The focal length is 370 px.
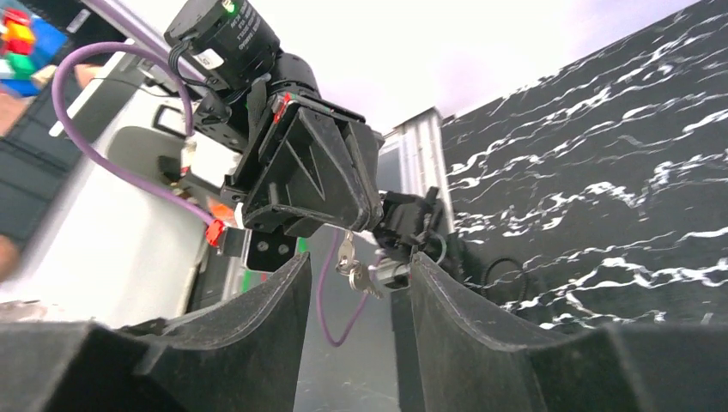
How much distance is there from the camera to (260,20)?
276mm

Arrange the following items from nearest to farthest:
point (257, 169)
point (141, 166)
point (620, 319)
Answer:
point (257, 169), point (620, 319), point (141, 166)

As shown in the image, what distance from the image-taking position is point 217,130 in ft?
1.079

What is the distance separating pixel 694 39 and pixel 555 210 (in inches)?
12.17

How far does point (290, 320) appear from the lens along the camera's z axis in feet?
0.354

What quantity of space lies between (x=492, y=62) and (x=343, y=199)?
59.6 centimetres

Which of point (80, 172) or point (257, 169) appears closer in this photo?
point (257, 169)

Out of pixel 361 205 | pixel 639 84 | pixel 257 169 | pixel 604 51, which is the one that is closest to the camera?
pixel 361 205

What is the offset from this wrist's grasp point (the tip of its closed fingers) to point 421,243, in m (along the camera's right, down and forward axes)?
(0.076, 0.025, 0.339)

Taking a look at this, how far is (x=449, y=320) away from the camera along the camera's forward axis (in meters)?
0.084

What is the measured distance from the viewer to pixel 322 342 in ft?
2.106

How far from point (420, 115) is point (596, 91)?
0.322 metres

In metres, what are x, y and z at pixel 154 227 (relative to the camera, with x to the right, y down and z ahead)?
(-1.259, 0.103, 2.213)

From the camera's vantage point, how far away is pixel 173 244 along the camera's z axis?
2286 mm

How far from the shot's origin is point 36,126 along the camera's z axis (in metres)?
1.878

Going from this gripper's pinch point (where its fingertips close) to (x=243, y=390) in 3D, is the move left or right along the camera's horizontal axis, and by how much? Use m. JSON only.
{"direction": "left", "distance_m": 0.020}

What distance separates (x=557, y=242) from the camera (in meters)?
0.491

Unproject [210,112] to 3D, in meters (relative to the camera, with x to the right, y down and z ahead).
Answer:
(-0.135, -0.086, 0.326)

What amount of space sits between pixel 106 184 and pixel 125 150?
12.57 inches

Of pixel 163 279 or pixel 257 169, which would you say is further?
pixel 163 279

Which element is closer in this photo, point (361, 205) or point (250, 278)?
point (361, 205)

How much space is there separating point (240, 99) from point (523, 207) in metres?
0.419

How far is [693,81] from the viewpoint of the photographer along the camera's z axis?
487mm

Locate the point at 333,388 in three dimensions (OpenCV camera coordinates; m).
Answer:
(-0.049, 0.281, 0.584)

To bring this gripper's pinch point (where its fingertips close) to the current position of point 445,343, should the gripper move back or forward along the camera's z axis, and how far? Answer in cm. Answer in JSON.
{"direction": "back", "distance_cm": 6.2}

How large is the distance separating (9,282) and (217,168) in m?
1.928

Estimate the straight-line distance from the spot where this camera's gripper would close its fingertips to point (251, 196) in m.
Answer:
0.132
